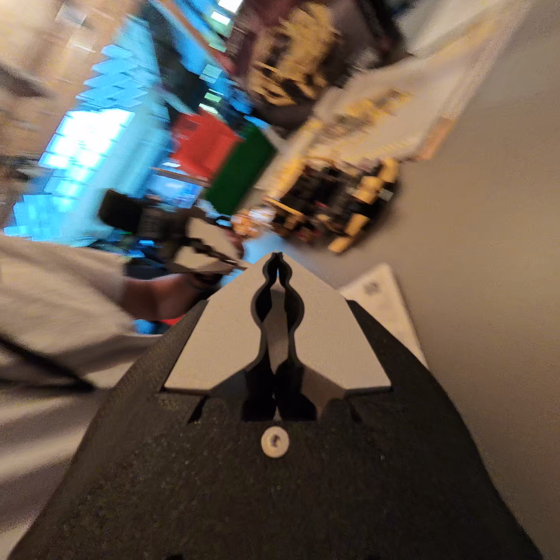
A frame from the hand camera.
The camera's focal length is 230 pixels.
Determine whether point x=20, y=0 or point x=23, y=339 is closer to the camera. Point x=23, y=339
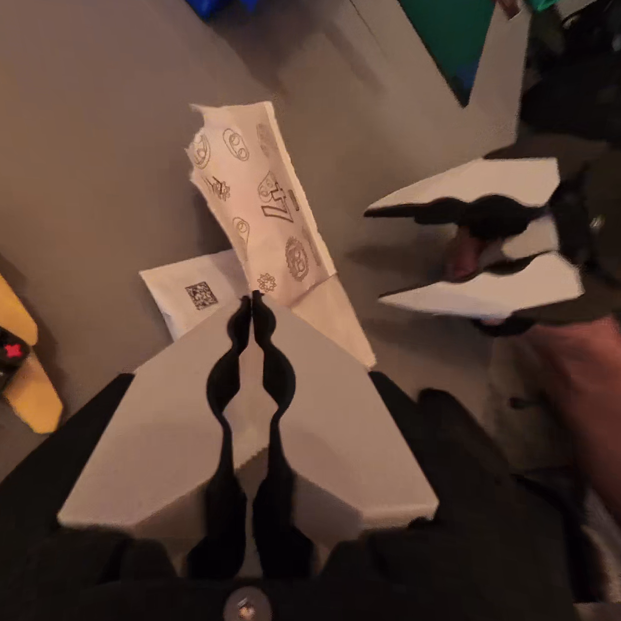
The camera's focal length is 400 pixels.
Determine whether point x=12, y=486 or point x=460, y=353 is closer to the camera. Point x=12, y=486
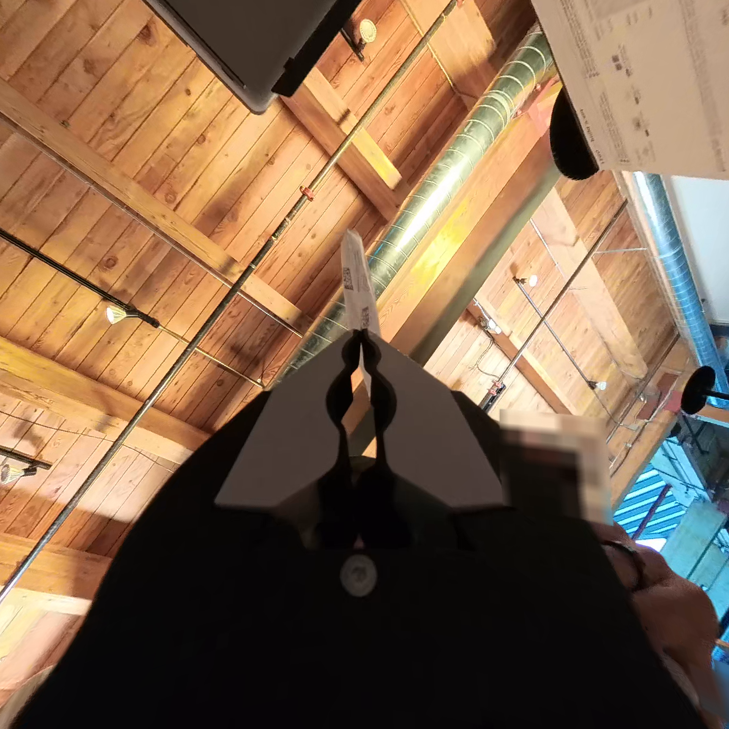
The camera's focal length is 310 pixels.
Determine whether point x=52, y=647 or point x=285, y=564 is closer to the camera. Point x=285, y=564
